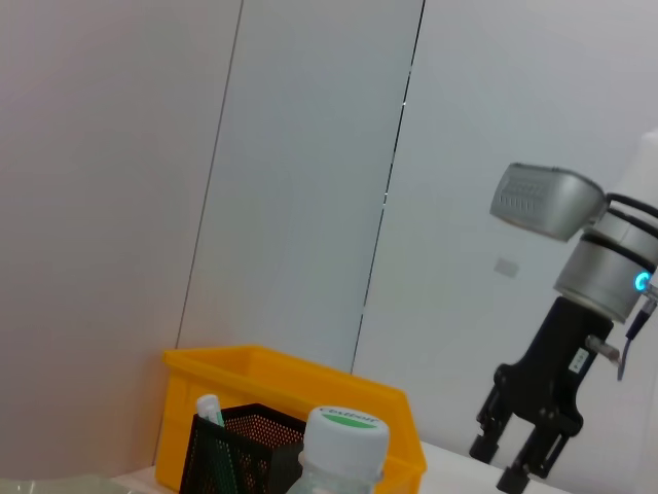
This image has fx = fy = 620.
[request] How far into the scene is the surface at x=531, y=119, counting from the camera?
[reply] About 87.8 centimetres.
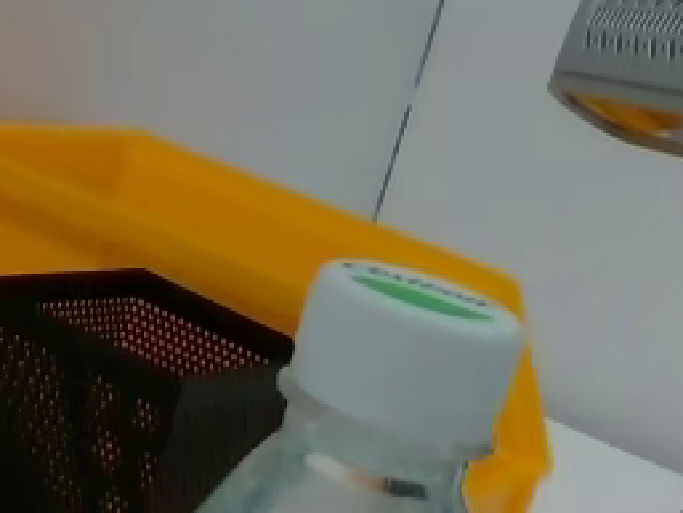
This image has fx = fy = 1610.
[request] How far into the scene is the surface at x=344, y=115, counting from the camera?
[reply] About 88.9 centimetres.
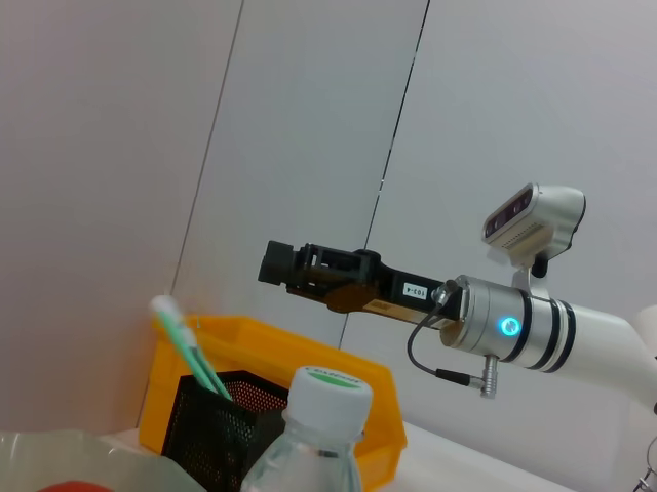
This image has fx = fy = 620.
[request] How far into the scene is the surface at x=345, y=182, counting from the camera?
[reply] About 86.7 centimetres.
